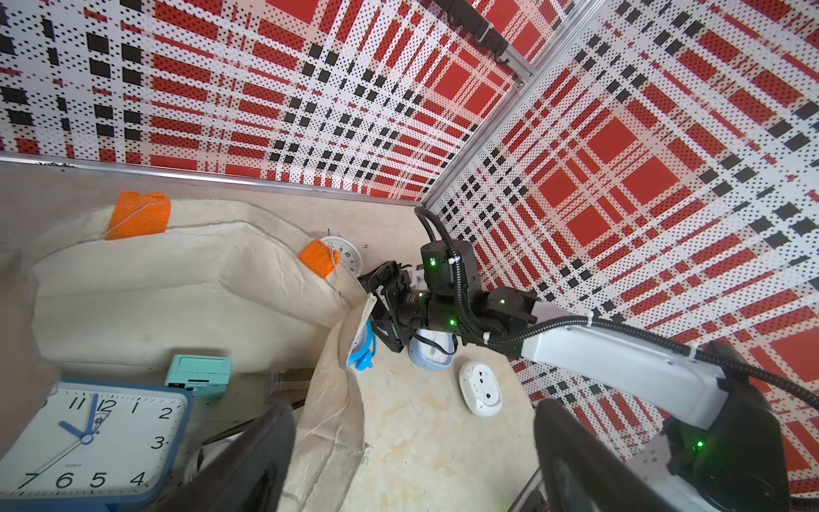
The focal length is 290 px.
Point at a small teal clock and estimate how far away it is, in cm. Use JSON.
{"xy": [199, 374], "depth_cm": 32.9}
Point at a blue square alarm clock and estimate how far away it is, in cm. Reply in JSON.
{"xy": [97, 438], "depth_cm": 28.1}
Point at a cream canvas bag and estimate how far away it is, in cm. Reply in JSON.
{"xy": [177, 288], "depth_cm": 32.0}
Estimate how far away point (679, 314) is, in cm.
56.8
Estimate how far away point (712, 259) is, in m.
0.531
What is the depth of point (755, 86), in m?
0.486
